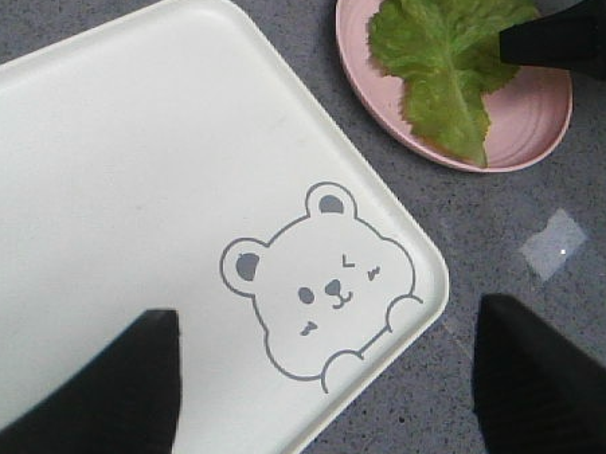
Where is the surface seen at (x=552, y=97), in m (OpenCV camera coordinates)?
(0.197, -0.102, 0.514)

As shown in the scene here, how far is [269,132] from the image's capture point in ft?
1.408

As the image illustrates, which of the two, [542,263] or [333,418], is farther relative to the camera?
[542,263]

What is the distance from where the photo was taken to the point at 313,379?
381 millimetres

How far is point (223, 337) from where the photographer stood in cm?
37.2

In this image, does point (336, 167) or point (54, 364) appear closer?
point (54, 364)

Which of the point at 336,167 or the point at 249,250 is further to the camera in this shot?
the point at 336,167

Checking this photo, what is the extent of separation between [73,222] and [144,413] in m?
0.286

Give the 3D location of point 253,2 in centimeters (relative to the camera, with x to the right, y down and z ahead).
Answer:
(-3.6, -16.2, 47.1)

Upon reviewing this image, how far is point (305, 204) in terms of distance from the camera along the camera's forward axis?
0.420m

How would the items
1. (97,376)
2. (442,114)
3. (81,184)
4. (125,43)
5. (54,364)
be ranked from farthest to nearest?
(442,114) > (125,43) > (81,184) > (54,364) > (97,376)

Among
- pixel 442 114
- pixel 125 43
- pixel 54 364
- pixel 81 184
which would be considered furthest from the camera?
pixel 442 114

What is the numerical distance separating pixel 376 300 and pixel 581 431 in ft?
1.093

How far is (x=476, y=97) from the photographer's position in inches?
19.06

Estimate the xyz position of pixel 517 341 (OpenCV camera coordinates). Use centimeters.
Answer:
(3.2, 1.7, 9.9)

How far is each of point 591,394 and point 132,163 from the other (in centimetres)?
33.9

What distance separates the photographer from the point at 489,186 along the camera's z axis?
484 millimetres

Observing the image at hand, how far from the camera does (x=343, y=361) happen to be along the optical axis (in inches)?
15.36

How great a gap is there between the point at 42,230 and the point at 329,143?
0.604ft

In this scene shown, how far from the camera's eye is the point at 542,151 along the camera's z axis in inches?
19.07

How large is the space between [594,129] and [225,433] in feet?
1.271

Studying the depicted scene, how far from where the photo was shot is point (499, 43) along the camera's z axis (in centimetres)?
50.9

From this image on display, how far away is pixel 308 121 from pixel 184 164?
0.090 m
